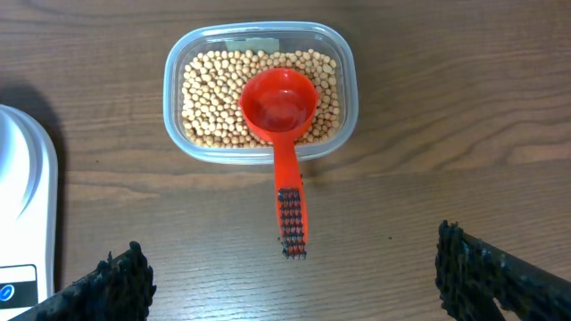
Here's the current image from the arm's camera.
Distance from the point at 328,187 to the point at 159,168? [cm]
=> I'd say 17.8 cm.
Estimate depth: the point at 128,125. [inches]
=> It's 12.2 in away.
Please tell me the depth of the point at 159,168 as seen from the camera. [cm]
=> 30.2 cm from the camera.
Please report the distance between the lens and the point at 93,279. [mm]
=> Its depth is about 71 mm.
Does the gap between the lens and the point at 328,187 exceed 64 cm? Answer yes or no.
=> no
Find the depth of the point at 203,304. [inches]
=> Around 11.1 in.
